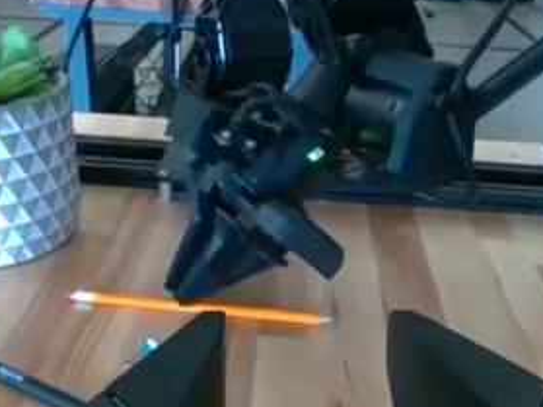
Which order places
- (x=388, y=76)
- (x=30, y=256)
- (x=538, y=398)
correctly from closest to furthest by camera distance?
(x=538, y=398), (x=388, y=76), (x=30, y=256)

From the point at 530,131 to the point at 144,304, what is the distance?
3.143 meters

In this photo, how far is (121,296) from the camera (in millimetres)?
453

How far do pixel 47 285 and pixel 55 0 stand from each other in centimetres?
126.9

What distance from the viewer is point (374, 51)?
0.399m

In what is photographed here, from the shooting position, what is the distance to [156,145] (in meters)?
0.654

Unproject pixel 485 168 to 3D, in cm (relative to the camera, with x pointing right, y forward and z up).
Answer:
(21.6, 64.1, 3.5)

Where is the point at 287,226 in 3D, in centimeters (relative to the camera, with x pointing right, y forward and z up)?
(1.0, 39.4, -1.5)

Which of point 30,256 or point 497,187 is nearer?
point 30,256

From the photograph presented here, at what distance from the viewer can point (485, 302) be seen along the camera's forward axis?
0.475m

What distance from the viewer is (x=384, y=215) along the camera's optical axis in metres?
0.587

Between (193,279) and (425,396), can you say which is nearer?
(425,396)

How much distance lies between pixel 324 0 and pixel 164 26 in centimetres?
125.9

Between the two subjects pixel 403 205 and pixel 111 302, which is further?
pixel 403 205

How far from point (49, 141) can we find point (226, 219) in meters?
0.153

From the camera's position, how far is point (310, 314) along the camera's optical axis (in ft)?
1.471

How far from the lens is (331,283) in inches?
19.10

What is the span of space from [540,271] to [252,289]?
0.780ft

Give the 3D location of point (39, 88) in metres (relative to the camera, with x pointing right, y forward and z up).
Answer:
(-0.165, 0.451, 0.082)

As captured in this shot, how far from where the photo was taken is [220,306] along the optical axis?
45.1cm

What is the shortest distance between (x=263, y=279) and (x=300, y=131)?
147 mm

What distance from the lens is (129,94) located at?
2.181 meters

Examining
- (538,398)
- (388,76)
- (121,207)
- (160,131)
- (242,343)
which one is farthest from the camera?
(160,131)
